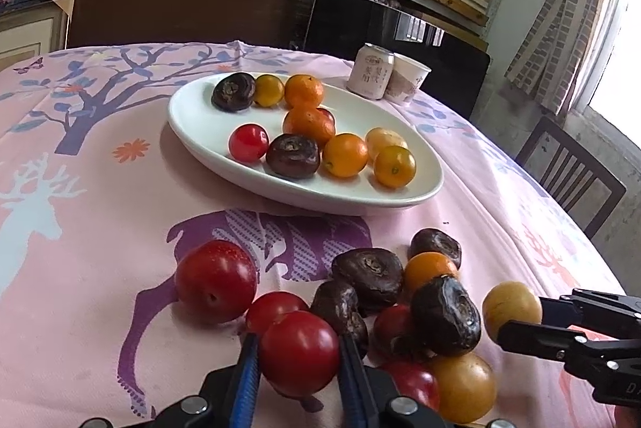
Q1. Suppose a person claims the red tomato at (217,278) is farther from the lens than the paper cup. Is that person wrong or right?
A1. wrong

Q2. Which fits the blank to make this false, closer to or farther from: 'the red tomato at (217,278) is ___ the camera than the paper cup'?
A2. farther from

Q3. Sweeping the red tomato at (217,278) away from the paper cup means moving it which way in the image, right or left?
A3. left

Q4. A tight bounding box around the paper cup must grow to also include the red tomato at (217,278). Which side edge has to be pushed outward, the right or left one?
A4. left

